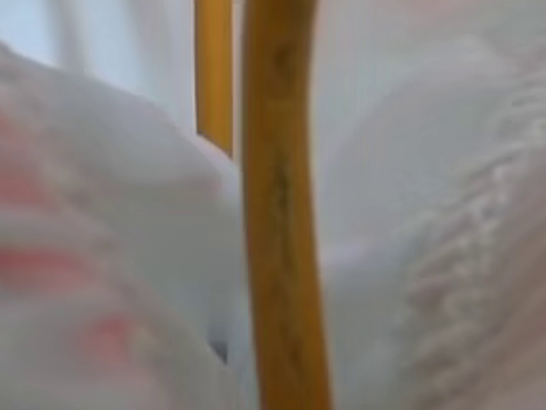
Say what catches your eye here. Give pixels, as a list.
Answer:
- wire hanger (283, 153)

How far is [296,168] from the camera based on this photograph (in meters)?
0.10

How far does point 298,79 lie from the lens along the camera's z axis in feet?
0.32

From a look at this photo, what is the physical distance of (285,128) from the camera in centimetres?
9.5

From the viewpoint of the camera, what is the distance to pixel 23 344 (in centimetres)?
8.3

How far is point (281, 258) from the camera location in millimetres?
100

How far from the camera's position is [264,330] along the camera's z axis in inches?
3.90

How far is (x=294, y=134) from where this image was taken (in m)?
0.10
